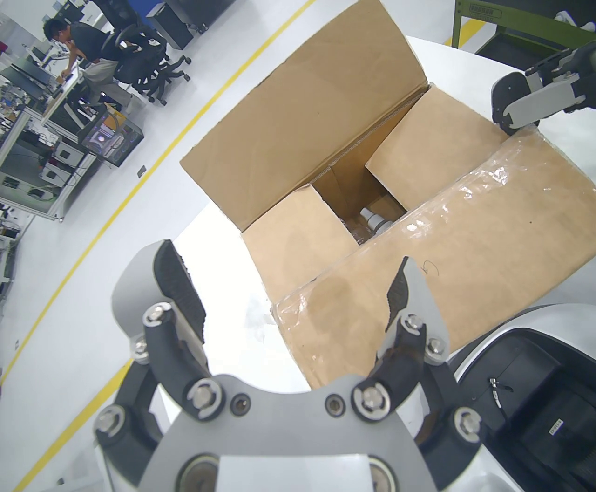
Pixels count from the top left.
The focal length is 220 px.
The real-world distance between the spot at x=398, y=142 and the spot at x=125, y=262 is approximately 2.06 metres.
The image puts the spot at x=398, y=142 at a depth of 0.29 metres.
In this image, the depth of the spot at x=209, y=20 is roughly 2.52 metres.
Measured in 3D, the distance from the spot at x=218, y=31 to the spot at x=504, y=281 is 3.49 metres.
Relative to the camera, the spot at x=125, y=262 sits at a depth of 1.73 metres.
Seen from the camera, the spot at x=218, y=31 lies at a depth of 2.39 metres.
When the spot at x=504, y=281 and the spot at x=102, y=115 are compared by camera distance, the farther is the spot at x=102, y=115.
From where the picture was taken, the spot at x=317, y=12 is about 1.73 metres away.
